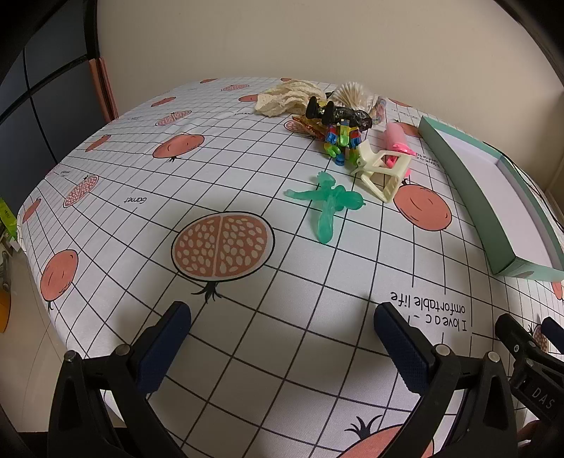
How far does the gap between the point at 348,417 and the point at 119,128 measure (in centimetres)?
59.8

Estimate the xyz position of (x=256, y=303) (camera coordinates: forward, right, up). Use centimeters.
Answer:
(11.8, -1.3, -3.4)

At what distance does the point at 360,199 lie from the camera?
162 millimetres

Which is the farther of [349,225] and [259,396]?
[349,225]

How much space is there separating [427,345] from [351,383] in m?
0.05

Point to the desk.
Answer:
(116, 169)

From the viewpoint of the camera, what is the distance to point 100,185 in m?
0.20

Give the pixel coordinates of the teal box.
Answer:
(493,211)

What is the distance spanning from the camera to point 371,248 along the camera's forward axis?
0.14 metres

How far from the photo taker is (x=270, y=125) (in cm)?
26.2

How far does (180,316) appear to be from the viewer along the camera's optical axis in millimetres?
94

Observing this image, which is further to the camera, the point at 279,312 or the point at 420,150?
the point at 420,150

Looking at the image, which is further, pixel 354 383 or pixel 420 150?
pixel 420 150

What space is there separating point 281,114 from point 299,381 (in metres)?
0.33

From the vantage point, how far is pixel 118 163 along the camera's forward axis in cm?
22.9

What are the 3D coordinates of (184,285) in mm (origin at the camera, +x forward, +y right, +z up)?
(123, -60, -27)

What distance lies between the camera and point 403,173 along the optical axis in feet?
0.50

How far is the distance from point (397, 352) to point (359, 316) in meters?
0.04

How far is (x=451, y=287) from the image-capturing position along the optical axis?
4.67 inches
